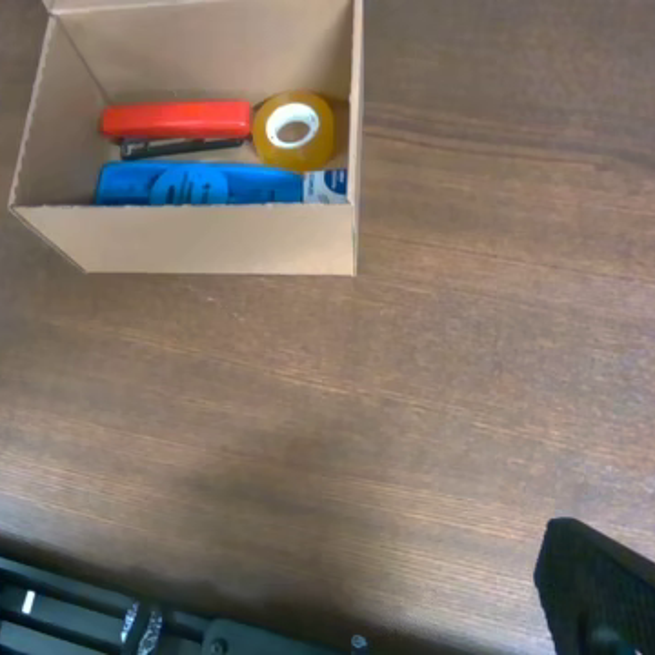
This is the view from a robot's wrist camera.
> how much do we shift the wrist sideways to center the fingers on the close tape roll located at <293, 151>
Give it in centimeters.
right by 2.2 centimeters
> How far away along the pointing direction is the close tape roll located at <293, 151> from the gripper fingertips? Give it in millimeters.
344 millimeters
